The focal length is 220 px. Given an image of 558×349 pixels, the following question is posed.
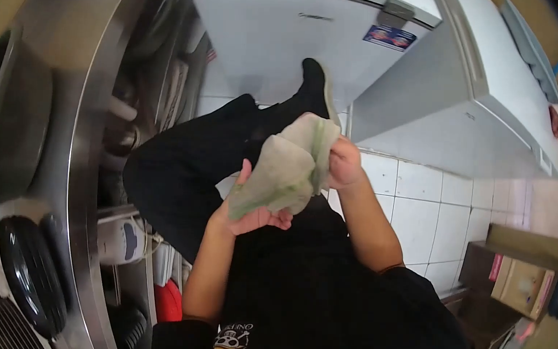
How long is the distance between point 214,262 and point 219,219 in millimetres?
81

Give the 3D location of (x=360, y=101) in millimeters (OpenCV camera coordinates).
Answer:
(387, -344, 964)

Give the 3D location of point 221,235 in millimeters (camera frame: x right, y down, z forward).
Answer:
(-100, 107, 371)

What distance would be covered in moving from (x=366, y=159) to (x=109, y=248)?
1.112m

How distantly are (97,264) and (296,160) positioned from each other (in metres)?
0.422

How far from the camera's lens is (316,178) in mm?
308

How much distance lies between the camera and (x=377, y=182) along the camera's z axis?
109.9 cm

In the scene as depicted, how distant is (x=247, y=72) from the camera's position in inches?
37.63

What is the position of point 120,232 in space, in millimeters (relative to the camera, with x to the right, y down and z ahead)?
(-413, 149, 459)

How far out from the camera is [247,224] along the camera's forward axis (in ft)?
1.301

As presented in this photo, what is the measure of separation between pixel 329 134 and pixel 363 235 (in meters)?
0.185

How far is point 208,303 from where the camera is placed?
1.159ft

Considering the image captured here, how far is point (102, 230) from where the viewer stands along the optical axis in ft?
1.315

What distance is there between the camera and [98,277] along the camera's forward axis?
29.5 centimetres

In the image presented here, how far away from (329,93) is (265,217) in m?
0.372

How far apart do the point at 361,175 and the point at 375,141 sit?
82.8 centimetres

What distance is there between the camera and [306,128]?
0.858 ft

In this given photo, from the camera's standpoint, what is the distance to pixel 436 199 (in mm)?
1110
